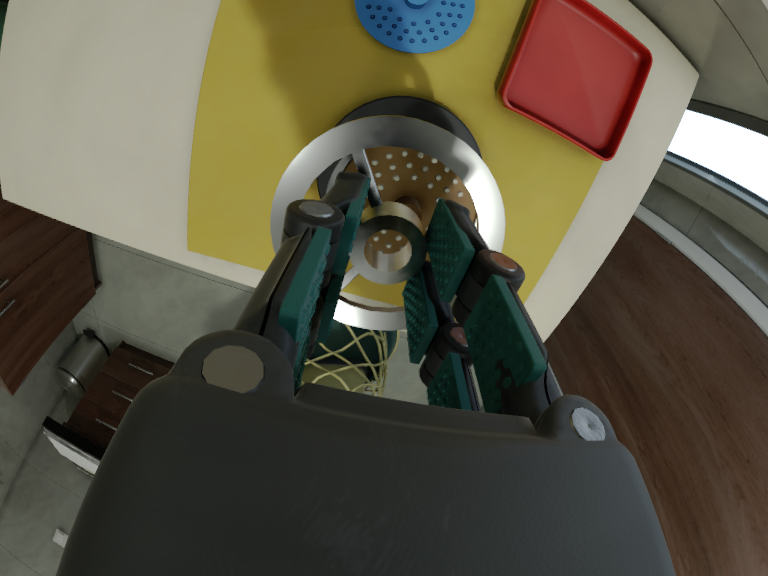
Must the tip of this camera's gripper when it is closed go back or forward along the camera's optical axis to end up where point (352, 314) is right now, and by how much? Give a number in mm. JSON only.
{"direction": "forward", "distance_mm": 40}

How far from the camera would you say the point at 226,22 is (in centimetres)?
19.4

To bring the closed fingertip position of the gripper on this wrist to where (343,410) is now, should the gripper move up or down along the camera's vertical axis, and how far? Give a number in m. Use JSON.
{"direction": "down", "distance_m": 0.027}

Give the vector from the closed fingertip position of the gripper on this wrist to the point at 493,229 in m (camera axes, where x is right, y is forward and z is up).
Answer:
(0.047, 0.013, 0.015)

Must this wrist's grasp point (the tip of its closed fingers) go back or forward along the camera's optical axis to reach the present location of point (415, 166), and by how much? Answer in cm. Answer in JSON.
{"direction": "forward", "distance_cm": 6.9}

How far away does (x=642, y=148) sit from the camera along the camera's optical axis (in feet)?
0.835

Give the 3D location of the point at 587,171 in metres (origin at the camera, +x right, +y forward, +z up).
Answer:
(0.197, 0.268, 0.113)

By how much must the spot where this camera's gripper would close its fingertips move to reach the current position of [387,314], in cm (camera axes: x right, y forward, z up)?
(0.0, 4.0, -2.4)

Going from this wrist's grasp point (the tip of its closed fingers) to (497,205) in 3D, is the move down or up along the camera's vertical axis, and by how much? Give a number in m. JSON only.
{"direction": "up", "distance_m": 0.025}

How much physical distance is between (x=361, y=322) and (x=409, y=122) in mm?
100

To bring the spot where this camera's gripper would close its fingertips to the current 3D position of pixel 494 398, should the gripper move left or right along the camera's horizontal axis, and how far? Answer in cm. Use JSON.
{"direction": "right", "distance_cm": 2.3}

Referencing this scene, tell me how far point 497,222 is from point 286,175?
0.304ft

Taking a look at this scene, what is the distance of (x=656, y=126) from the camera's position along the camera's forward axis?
0.238 meters

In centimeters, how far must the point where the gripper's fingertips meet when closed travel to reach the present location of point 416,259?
1.4

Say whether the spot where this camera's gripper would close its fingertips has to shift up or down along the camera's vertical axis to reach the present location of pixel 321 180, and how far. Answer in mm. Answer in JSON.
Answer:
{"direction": "up", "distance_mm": 80}

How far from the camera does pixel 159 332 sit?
154.0cm

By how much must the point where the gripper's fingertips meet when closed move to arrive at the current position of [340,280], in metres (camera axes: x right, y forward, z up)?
(-0.017, -0.012, -0.008)

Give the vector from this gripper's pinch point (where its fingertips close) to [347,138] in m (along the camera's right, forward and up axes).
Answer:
(-0.016, -0.008, 0.047)

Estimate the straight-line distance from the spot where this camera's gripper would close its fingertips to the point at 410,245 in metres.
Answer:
0.017

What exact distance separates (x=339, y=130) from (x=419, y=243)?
0.055 m
